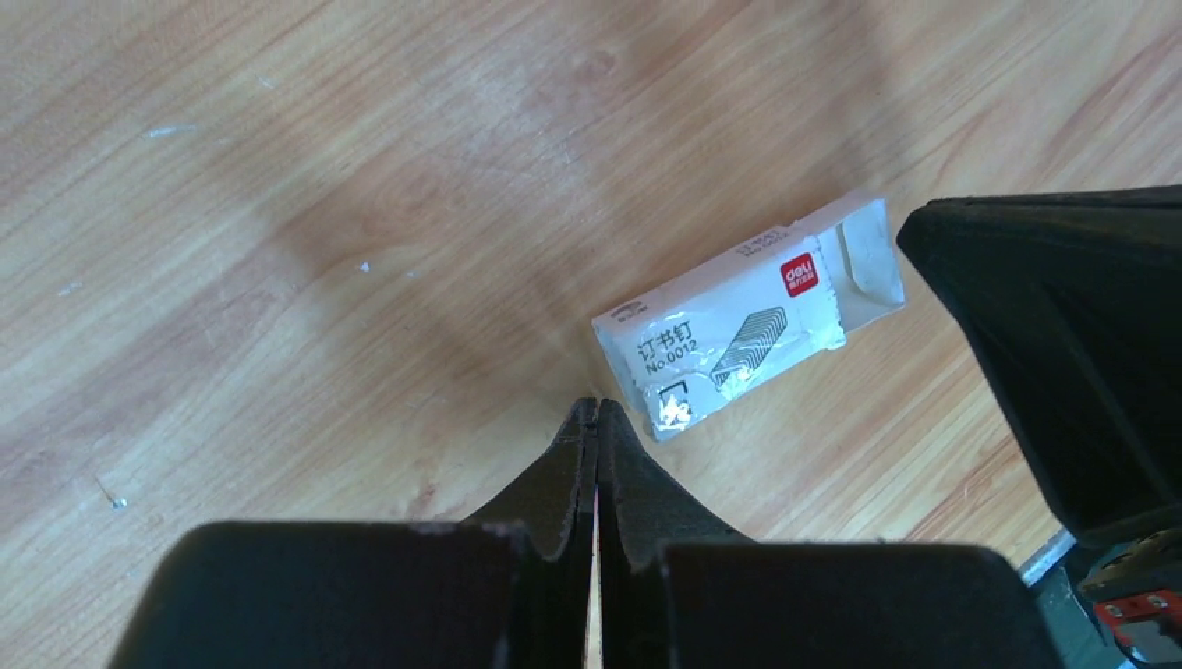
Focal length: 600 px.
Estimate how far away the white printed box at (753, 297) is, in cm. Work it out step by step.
Physical size ≈ 3.2 cm
Edge pixels: (729, 249), (789, 367)
Size in the image = √((789 − 729)² + (367 − 249)²) = 132 px
Distance = focal length × physical size ÷ size in the image = 600 × 3.2 ÷ 132 = 14.5 cm
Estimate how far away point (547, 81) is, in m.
0.12
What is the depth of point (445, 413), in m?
0.14
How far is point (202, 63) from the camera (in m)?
0.10
